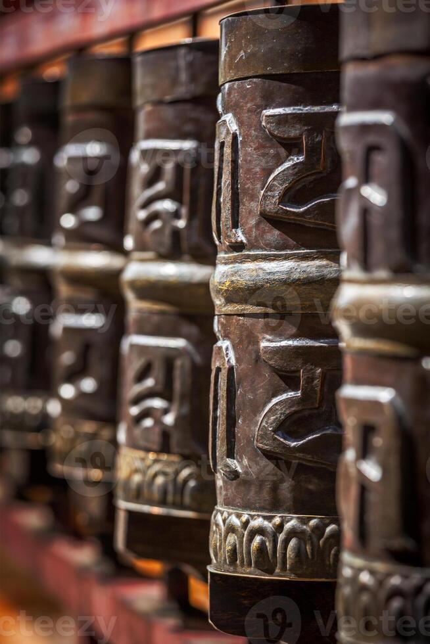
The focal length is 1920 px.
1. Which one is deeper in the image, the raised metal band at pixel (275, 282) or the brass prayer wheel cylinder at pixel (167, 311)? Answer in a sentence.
Of the pair the brass prayer wheel cylinder at pixel (167, 311) and the raised metal band at pixel (275, 282), the one farther out is the brass prayer wheel cylinder.
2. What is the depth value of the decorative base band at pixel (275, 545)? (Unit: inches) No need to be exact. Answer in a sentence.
The decorative base band at pixel (275, 545) appears at a camera distance of 36 inches.
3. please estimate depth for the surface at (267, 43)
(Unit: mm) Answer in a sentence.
In camera coordinates, the surface at (267, 43) has a depth of 932 millimeters.
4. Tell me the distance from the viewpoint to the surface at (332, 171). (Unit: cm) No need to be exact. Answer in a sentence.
The surface at (332, 171) lies at roughly 92 centimeters from the camera.
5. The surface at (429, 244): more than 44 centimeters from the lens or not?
yes
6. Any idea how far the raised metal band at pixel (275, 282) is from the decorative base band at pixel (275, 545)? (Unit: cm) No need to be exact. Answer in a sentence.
The segment joining the raised metal band at pixel (275, 282) and the decorative base band at pixel (275, 545) has a length of 13 centimeters.
